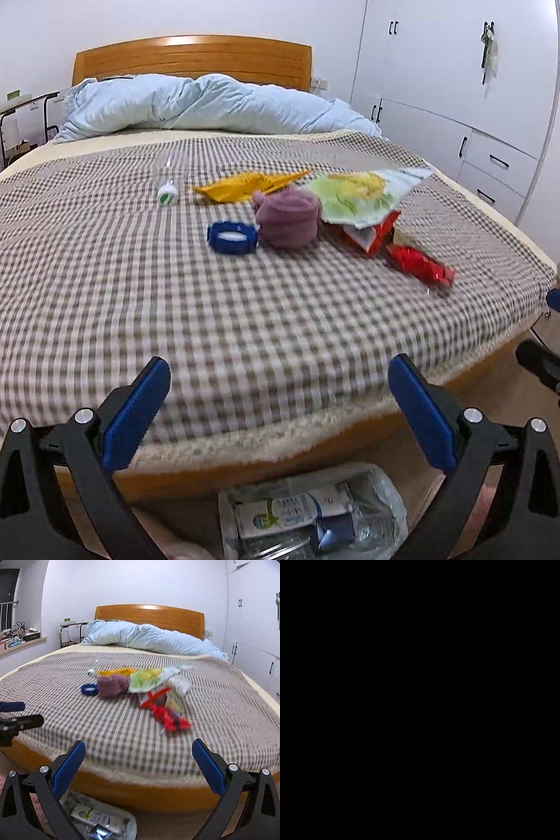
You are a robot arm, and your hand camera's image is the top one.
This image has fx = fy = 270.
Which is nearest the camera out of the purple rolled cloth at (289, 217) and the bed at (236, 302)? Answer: The bed.
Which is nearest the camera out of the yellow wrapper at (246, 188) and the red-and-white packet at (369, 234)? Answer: The red-and-white packet.
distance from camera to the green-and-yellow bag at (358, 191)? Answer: Approximately 12.4 in.
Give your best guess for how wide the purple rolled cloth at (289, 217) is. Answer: Approximately 2.7 in.
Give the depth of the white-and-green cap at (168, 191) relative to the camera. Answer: Approximately 14.2 in.
